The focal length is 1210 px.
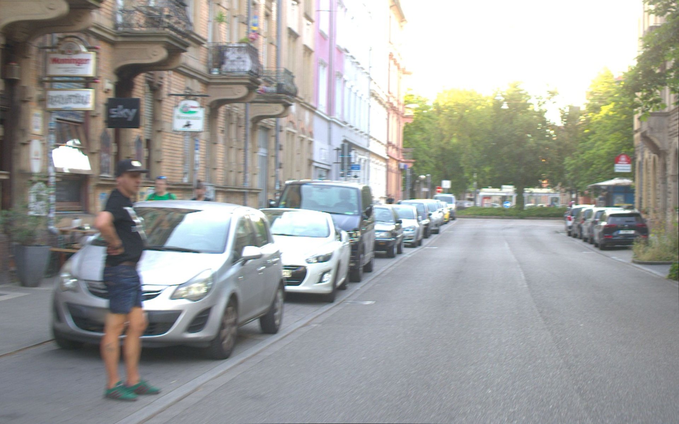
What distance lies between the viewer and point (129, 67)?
76.8 feet

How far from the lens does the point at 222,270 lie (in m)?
11.4

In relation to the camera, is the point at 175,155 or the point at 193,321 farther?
the point at 175,155

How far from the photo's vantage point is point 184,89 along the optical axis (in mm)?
27727

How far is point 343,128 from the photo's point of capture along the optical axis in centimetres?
5499

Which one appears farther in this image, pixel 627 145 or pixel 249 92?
pixel 627 145

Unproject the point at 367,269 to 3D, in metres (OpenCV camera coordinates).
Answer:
(0.58, 1.16, 22.99)

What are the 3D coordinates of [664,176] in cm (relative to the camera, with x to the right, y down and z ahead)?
(1562, -150, 5781)

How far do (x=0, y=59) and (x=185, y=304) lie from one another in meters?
8.19

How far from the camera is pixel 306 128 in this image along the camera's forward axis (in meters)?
44.2

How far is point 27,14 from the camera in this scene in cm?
1779

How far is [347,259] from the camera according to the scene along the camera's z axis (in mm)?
18677

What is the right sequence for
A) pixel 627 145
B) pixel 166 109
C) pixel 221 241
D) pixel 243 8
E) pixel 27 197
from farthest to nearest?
pixel 627 145
pixel 243 8
pixel 166 109
pixel 27 197
pixel 221 241

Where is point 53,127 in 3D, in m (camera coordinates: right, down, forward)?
(-4.62, -1.29, 19.70)

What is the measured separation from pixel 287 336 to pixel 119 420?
18.7 ft

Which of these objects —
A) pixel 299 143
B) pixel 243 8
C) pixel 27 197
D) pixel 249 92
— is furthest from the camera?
pixel 299 143

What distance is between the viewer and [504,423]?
28.3 feet

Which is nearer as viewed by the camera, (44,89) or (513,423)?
(513,423)

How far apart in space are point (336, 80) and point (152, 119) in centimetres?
2862

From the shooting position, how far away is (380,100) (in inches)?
2830

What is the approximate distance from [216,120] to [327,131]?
2350 cm

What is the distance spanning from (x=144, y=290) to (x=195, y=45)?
625 inches

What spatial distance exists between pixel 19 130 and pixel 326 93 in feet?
105
